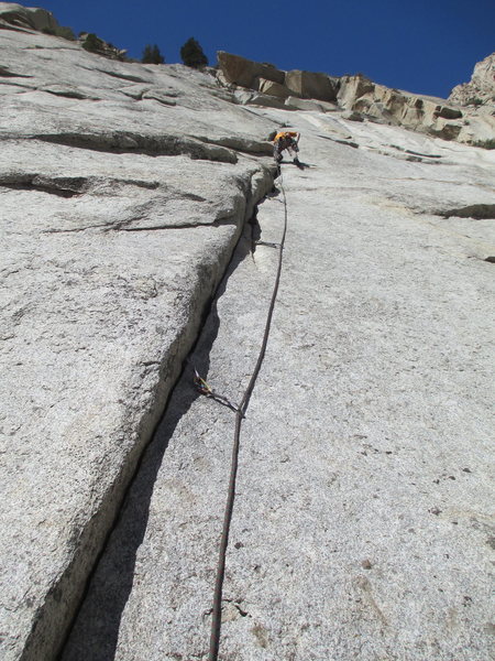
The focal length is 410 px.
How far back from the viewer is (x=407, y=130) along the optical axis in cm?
1716

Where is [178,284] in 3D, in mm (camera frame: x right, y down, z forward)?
(-471, -313, 2814)

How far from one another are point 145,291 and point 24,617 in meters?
1.84

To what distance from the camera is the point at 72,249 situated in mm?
3008

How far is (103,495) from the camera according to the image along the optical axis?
1.58 m

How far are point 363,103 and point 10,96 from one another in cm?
2009

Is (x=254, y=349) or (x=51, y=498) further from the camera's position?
(x=254, y=349)

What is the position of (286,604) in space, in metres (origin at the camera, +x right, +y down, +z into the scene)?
(0.15, 1.05, 1.57)

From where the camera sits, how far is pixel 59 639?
1.37m

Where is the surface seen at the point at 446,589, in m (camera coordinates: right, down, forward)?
(0.79, 1.03, 1.64)

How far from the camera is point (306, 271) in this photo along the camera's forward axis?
4.07 meters

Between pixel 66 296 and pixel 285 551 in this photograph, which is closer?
pixel 285 551

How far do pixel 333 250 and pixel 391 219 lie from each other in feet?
5.12

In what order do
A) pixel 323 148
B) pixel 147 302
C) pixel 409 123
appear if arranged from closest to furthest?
pixel 147 302 < pixel 323 148 < pixel 409 123

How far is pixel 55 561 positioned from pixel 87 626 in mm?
365

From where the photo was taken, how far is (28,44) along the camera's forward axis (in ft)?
36.6

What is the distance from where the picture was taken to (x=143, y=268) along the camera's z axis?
2895 mm

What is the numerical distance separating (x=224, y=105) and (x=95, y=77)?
3.42 meters

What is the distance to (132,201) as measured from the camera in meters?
3.86

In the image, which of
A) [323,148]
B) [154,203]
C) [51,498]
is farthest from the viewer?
[323,148]

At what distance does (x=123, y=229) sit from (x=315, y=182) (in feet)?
15.6

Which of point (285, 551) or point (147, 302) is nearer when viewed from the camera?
point (285, 551)

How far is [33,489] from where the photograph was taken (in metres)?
1.49
